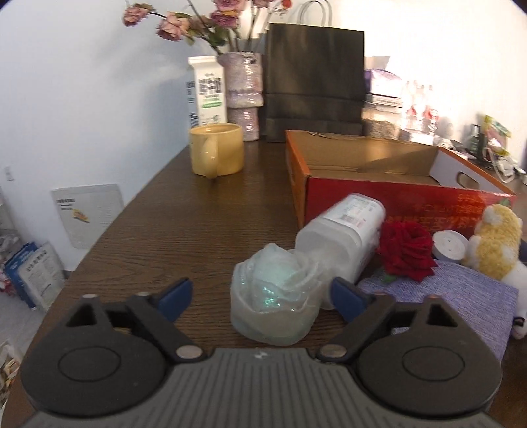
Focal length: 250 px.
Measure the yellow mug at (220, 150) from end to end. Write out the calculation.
Physical size ≈ 9.2 cm
Opposite edges: (190, 153), (244, 149)
Apparent size = sqrt((244 - 190)^2 + (153 - 149)^2) = 54 px
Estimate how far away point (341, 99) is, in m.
0.55
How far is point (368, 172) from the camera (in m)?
0.42
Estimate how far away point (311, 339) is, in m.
0.15
